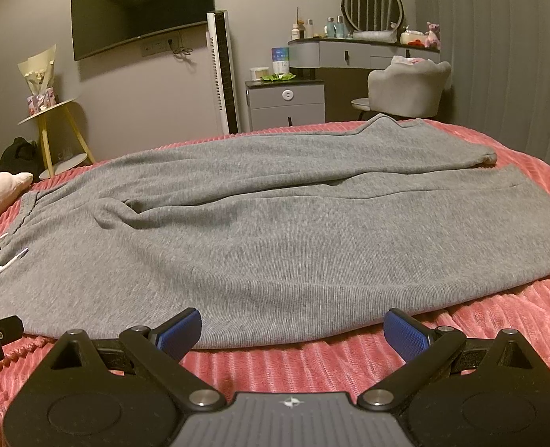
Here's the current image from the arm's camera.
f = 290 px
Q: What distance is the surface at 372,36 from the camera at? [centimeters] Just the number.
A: 149.7
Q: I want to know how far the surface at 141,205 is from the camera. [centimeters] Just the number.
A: 40.4
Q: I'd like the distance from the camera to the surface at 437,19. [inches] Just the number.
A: 57.8
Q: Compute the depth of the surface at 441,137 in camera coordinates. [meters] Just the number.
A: 0.571
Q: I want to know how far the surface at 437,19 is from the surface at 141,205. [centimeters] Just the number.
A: 216.0
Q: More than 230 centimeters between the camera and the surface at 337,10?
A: No
